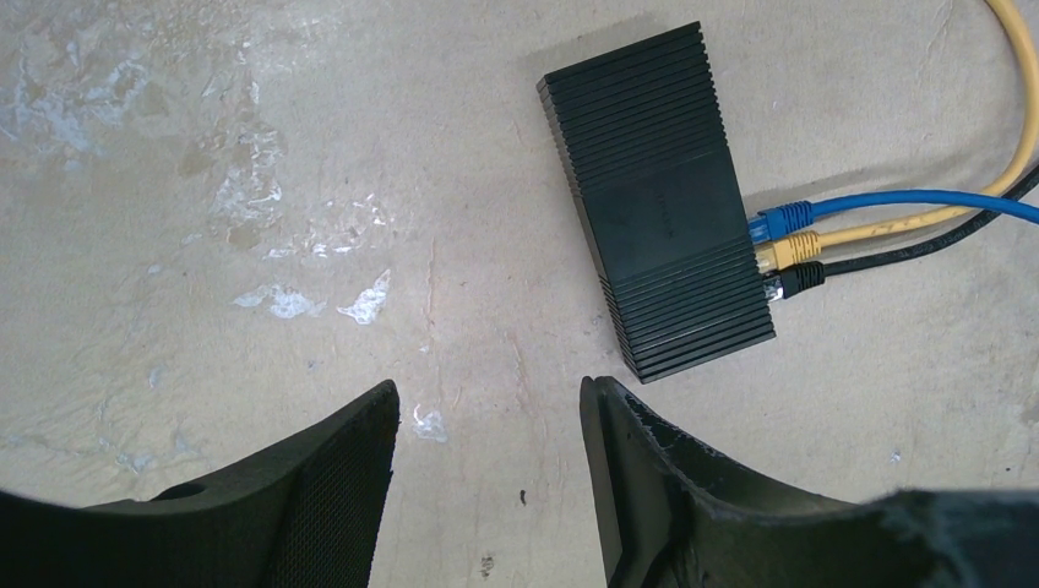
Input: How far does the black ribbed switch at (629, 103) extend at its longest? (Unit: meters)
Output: Approx. 0.137m
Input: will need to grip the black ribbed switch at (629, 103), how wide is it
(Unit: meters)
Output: Approx. 0.066m
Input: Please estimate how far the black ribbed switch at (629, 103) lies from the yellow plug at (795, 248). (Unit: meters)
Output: Approx. 0.102m
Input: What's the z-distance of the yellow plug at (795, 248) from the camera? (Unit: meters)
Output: Approx. 0.238m
